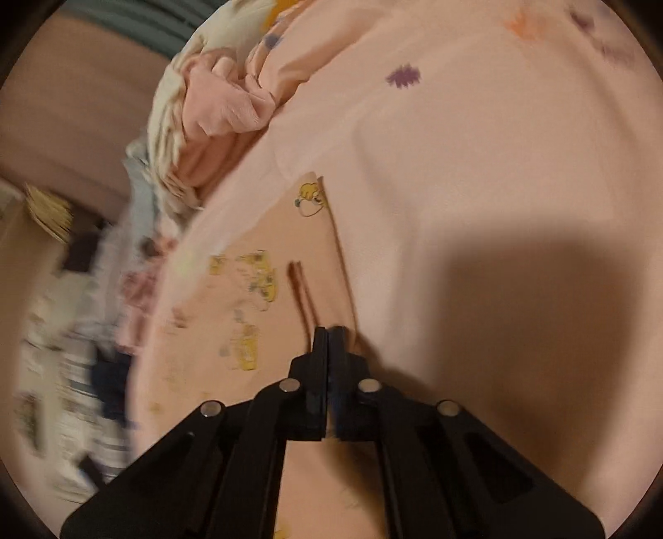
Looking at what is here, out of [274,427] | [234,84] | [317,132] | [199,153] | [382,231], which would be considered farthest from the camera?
[199,153]

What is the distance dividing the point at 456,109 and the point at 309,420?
15.2 centimetres

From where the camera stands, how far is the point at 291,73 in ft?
0.781

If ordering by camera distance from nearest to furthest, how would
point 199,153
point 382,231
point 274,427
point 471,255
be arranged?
point 274,427
point 471,255
point 382,231
point 199,153

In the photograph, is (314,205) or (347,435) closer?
(347,435)

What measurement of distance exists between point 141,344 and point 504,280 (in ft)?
1.933

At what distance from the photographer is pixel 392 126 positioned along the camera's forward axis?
5.09 inches

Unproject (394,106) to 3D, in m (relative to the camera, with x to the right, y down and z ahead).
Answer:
(0.039, -0.103, 0.133)

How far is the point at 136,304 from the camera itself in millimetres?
433

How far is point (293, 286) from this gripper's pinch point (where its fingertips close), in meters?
0.037

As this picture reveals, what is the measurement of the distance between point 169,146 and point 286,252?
0.218m

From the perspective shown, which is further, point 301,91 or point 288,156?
point 301,91

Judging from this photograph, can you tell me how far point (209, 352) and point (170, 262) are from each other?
0.273 metres

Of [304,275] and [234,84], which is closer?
[304,275]

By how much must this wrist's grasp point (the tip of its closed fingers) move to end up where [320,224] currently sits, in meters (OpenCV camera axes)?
(-0.008, -0.063, 0.014)

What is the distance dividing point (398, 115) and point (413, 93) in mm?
21

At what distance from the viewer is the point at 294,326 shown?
0.127 meters

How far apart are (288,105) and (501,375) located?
30.0cm

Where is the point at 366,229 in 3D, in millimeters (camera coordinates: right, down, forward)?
(17, -20, 122)

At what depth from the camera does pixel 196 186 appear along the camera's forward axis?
1.063 feet

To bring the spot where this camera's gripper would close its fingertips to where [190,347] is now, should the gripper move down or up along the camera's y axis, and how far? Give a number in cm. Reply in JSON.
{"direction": "down", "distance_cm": 3.8}

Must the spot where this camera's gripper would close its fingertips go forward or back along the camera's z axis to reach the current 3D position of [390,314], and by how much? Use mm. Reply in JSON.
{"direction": "back", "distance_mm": 29}

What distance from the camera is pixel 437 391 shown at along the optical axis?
0.257 ft

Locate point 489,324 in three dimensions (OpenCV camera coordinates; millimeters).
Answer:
(53, 18, 72)

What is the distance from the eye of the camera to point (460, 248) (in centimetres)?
8.8

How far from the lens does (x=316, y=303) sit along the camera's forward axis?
4.85 inches

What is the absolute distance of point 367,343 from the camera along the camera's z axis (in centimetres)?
10.3
